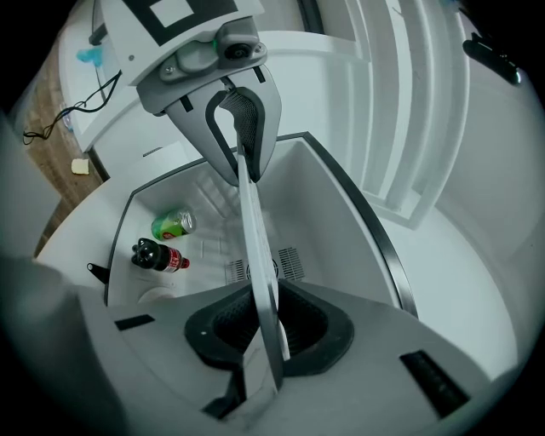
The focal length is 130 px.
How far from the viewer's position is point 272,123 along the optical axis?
0.358ft

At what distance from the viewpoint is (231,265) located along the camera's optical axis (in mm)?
355

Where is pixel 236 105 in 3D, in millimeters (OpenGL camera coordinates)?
(-37, 115, -106)

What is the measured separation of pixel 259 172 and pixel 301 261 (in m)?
0.282

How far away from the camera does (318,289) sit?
0.262 ft

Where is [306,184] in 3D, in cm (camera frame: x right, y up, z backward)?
(7.6, 7.3, -28.1)

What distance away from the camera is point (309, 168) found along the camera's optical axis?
0.236m

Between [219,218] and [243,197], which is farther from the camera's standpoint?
[219,218]

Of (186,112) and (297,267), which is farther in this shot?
(297,267)

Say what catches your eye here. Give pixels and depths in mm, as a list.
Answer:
- green can [171, 225]: 266 mm
- dark bottle [158, 255]: 229 mm

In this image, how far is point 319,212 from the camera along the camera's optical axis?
0.251 m

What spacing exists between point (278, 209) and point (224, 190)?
177 millimetres

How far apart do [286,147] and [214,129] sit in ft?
0.609

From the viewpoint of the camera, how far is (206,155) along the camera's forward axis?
100 millimetres

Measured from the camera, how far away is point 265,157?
0.414 feet

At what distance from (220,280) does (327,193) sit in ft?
1.171

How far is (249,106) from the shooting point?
100 mm

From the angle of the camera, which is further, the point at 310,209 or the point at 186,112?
the point at 310,209
